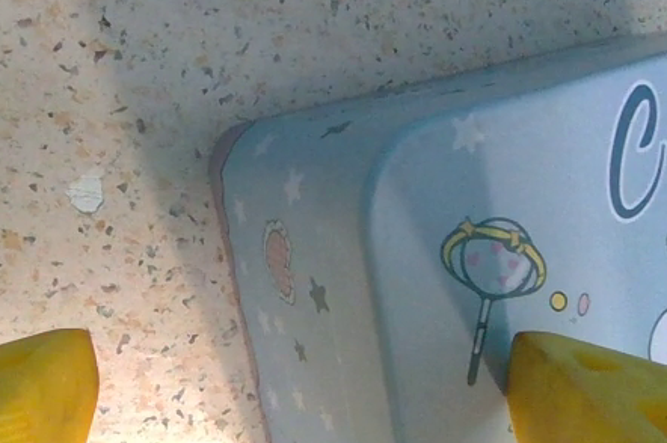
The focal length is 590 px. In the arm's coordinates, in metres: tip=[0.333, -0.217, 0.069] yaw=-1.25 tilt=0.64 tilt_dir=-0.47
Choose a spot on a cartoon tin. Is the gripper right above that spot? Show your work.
Cartoon tin: at (516, 240)
Where the gripper would land: (188, 279)
Gap right in the picture ≈ 0.029 m
Gap up in the picture ≈ 0.020 m
Picture right, in the arm's axes = (cos(yaw), sin(yaw)) = (cos(-1.25), sin(-1.25)) = (0.315, -0.949)
Picture up, in the arm's axes = (-sin(yaw), cos(yaw)) = (0.949, 0.315)
Move = gap right × picture right + gap up × picture up = 0.029 × (0.315, -0.949) + 0.020 × (0.949, 0.315) = (0.028, -0.021) m
Goal = tip + move = (0.333, -0.217) + (0.028, -0.021) = (0.361, -0.238) m
Length of the move = √(0.028² + (-0.021)²) = 0.035 m
Lined up (within 0.02 m)? 0.035 ≥ 0.02, so no
